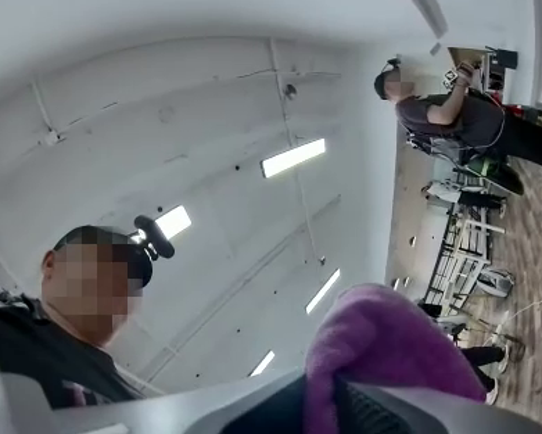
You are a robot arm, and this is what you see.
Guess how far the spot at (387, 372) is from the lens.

0.3 ft

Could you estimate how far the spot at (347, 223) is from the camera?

15.2 ft

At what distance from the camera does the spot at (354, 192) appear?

13.7 ft

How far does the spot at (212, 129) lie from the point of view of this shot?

7.6 ft

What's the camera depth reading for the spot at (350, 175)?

13.3 ft

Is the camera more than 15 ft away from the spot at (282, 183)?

nope

